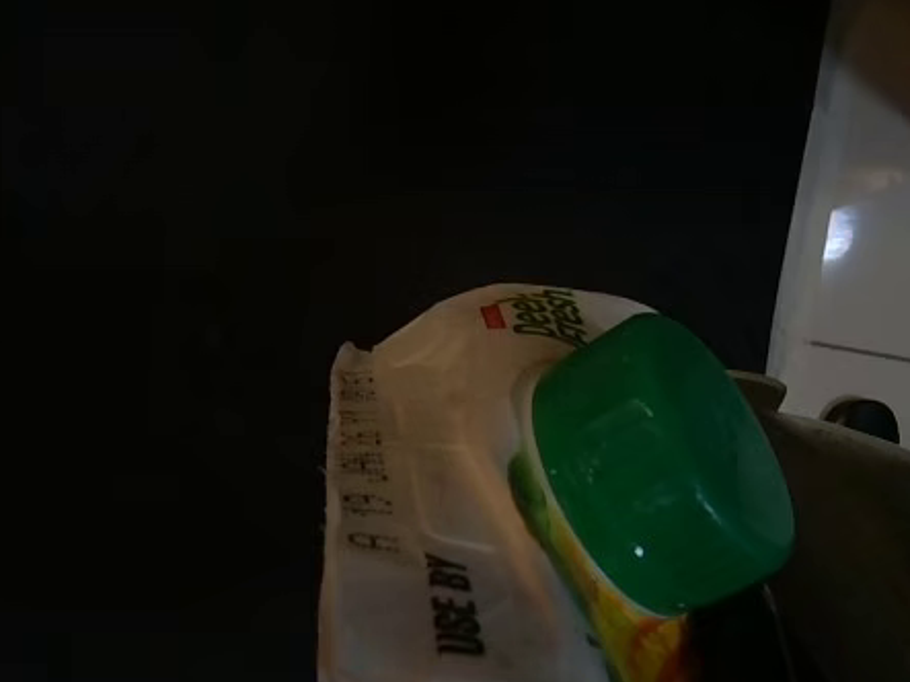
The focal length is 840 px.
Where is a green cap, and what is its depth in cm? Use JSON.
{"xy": [658, 459], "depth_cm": 6.8}
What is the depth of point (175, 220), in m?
0.425
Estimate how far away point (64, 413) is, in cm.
42.6
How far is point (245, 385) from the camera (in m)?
0.441
